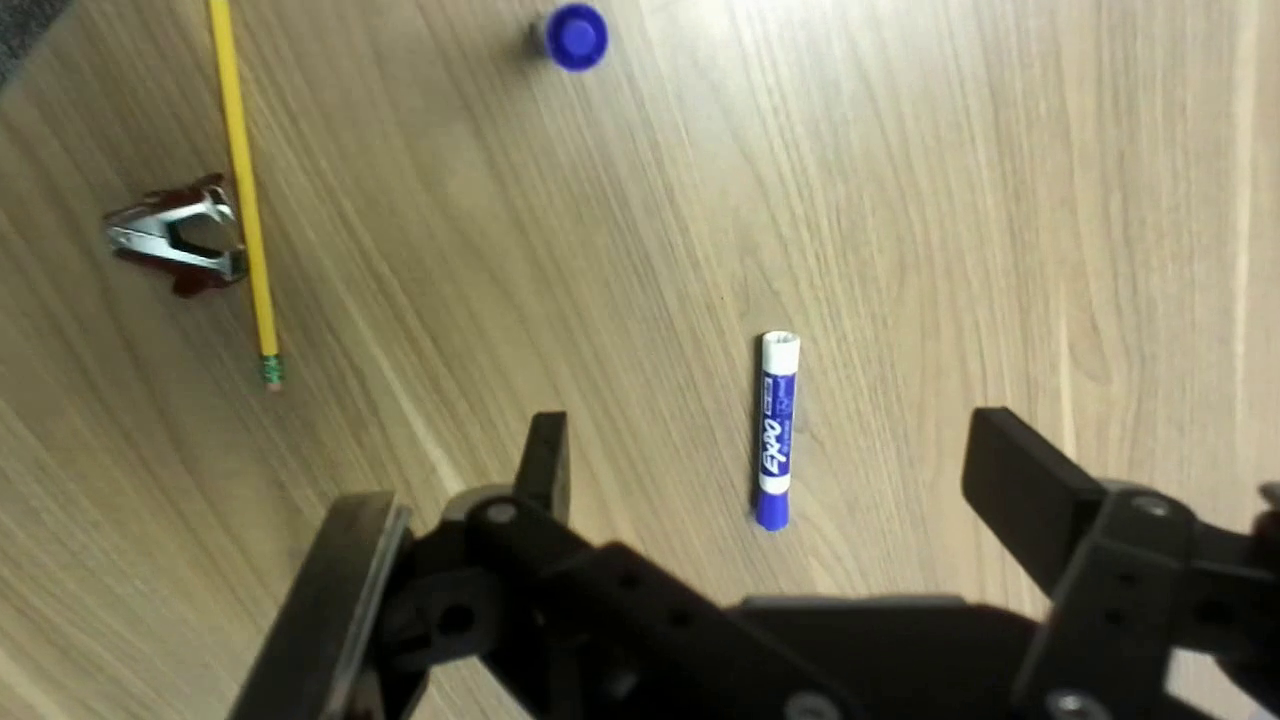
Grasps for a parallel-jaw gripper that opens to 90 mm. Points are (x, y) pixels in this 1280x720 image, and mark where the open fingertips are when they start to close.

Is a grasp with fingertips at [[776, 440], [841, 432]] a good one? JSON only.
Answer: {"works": false, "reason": "finger_hits_object"}

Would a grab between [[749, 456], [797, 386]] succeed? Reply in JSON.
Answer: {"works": false, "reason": "slips"}

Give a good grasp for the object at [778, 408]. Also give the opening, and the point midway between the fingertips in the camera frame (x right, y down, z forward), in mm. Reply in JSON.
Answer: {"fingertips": [[739, 439], [805, 433]], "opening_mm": 37, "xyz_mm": [72, 40, 406]}

